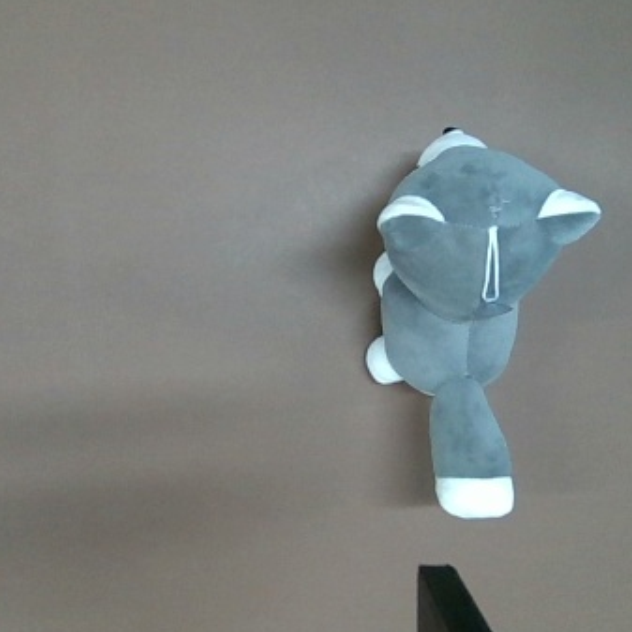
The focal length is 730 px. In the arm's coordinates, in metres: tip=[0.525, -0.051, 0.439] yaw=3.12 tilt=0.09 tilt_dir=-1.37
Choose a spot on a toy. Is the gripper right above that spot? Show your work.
Toy: pixel (479, 222)
Going straight down, the gripper lands at: (245, 370)
Error right in the image ≈ 0.150 m
Error up in the image ≈ 0.107 m
Image right, in the arm's axes = (cos(yaw), sin(yaw)) = (cos(3.12), sin(3.12)) = (-1.000, 0.022)
Image up, in the arm's axes = (-sin(yaw), cos(yaw)) = (-0.022, -1.000)
Move = error right * image right + error up * image up = 0.150 * (-1.000, 0.022) + 0.107 * (-0.022, -1.000) = (-0.152, -0.104) m
Goal = tip + move = (0.525, -0.051) + (-0.152, -0.104) = (0.373, -0.155) m
Distance to move = sqrt((-0.152)^2 + (-0.104)^2) = 0.184 m
Lined up (within 0.02 m)? 0.184 >= 0.02, so no
